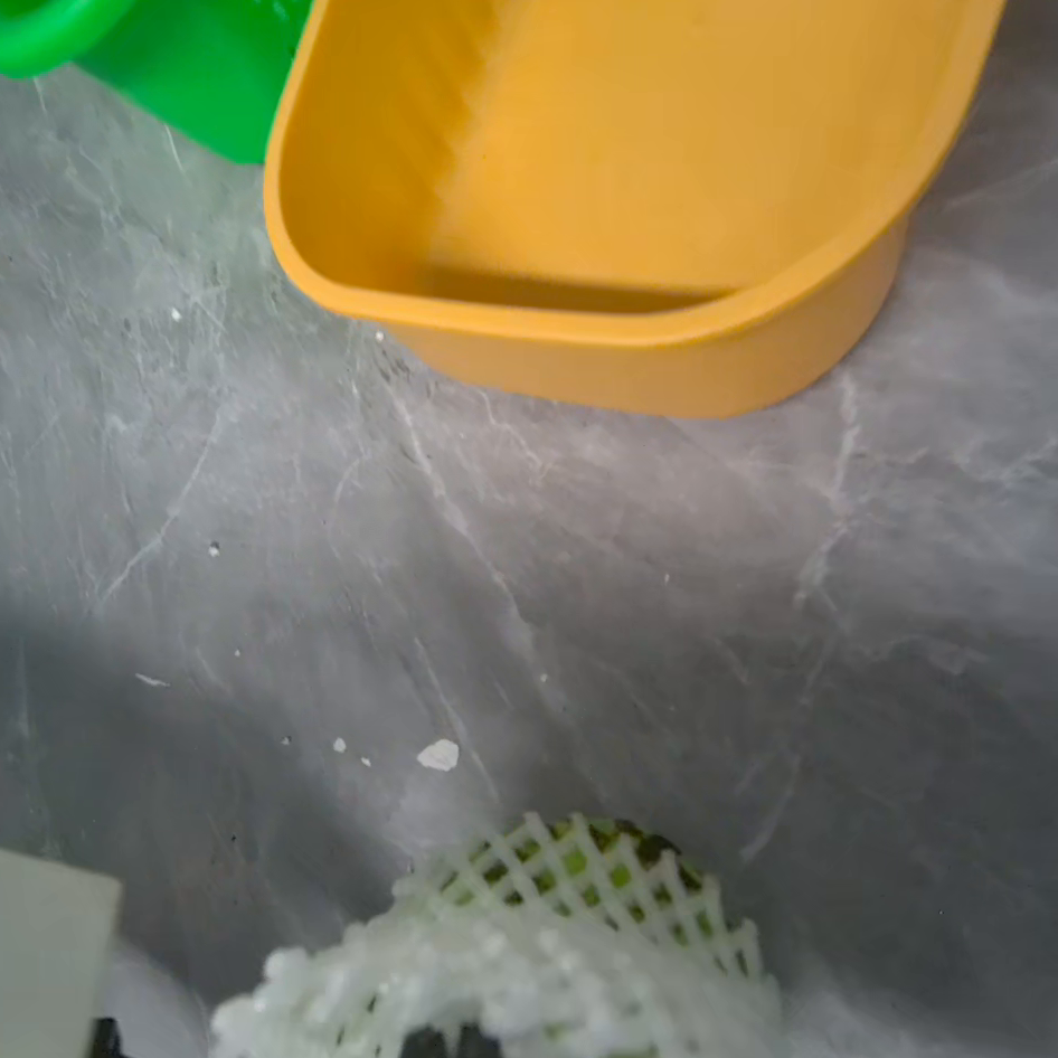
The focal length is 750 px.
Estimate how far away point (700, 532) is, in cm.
19.9
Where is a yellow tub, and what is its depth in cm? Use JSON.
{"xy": [594, 182], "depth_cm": 23.0}
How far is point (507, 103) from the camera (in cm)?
24.9
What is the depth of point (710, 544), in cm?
19.8
